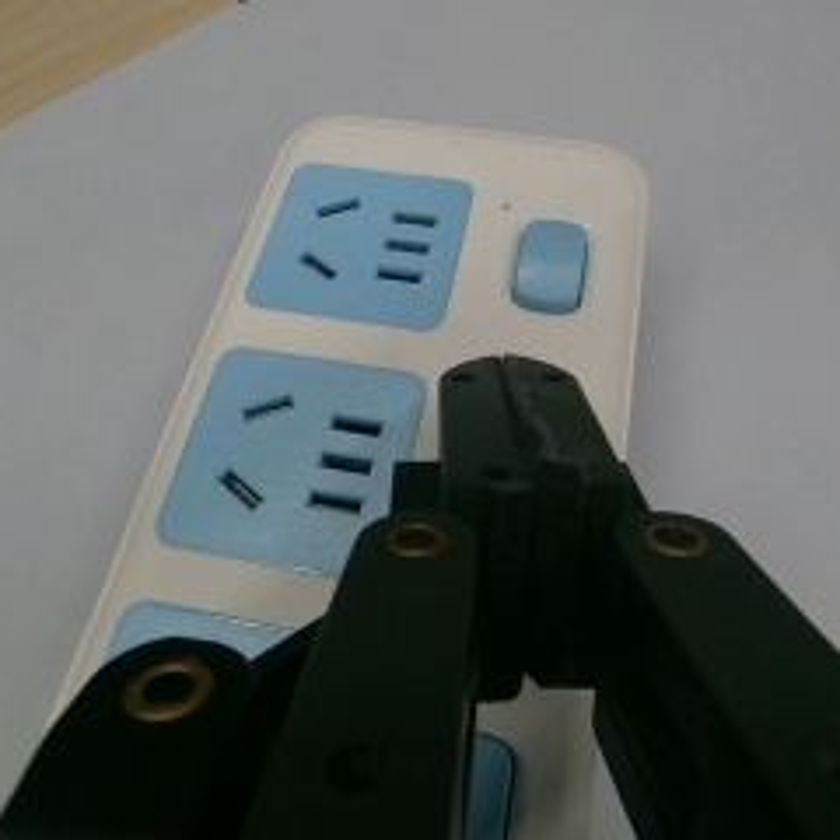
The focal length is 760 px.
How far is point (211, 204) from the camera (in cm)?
17.8
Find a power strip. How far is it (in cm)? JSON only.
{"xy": [407, 351], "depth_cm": 12.2}
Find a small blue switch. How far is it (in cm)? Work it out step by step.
Pixel: (551, 264)
Edges: (514, 262), (584, 270)
Size in pixels = sqrt((584 - 514)**2 + (270 - 262)**2) = 70 px
Real size ~ 1.2 cm
Distance from the camera = focal length * real size / size in pixels = 760 * 1.2 / 70 = 13.0 cm
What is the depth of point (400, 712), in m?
0.053
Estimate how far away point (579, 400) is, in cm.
9.2
